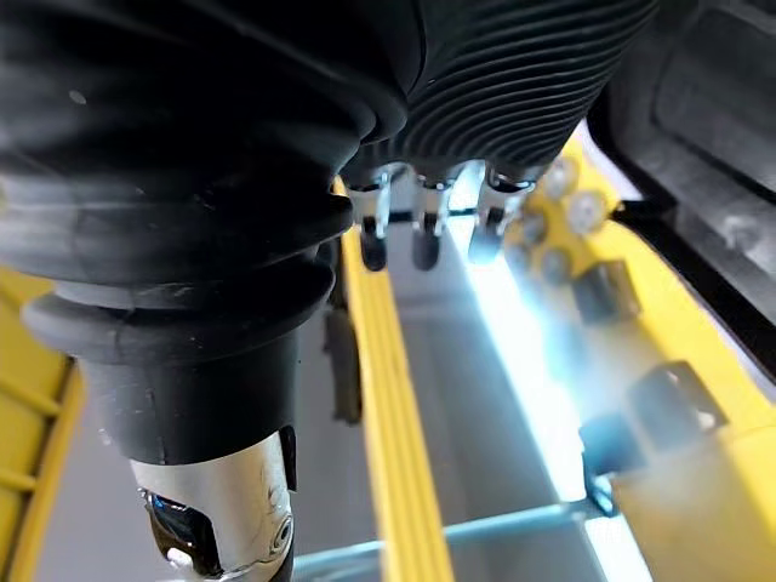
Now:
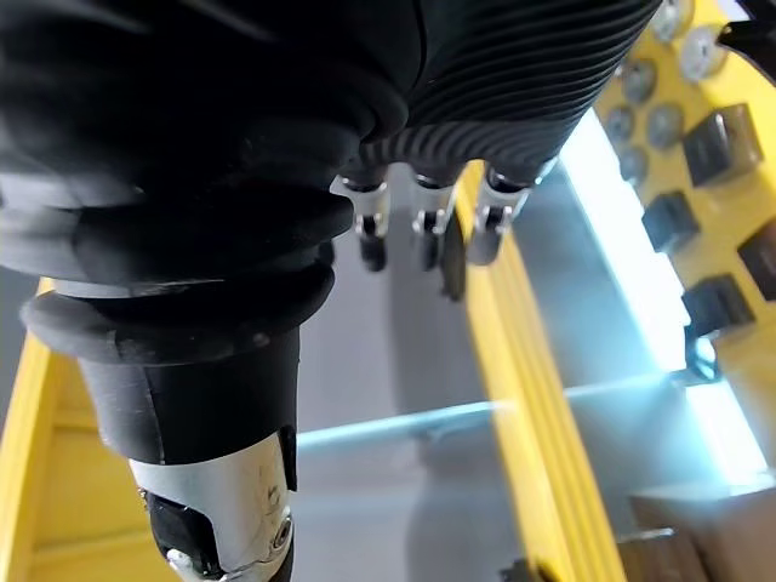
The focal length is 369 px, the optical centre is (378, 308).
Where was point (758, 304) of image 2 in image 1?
[648, 451]
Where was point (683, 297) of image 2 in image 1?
[579, 430]
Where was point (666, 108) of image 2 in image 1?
[557, 252]
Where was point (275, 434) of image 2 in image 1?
on the gripper
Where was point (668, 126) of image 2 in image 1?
[559, 268]
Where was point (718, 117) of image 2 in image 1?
[601, 267]
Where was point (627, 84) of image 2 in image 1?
[524, 226]
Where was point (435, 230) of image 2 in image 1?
on the gripper
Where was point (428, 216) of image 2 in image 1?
on the gripper
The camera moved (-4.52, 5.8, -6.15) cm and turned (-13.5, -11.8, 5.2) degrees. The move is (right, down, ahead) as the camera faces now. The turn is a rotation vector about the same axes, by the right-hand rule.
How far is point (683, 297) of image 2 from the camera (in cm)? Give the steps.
Match in image 1: (579, 430)
Lens distortion: small
Corrected for the turn = (579, 430) rotated by (13.5, 11.8, -5.2) degrees = (687, 326)
Shift in y = 326 - 297 = 29 px
Pixels from centre = 326 - 308 = 18 px
Depth = (focal length * move down - pixels from centre * move ahead) / shift = (369 * 5.8 - 18 * (-6.15)) / 29 = (2140.2 - (-110.7)) / 29 = 2250.9 / 29 = 77.6 cm
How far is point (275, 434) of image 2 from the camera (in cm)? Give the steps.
Match in image 1: it moves with the camera, so can't triangulate
Depth by eye ~ 7.9 cm
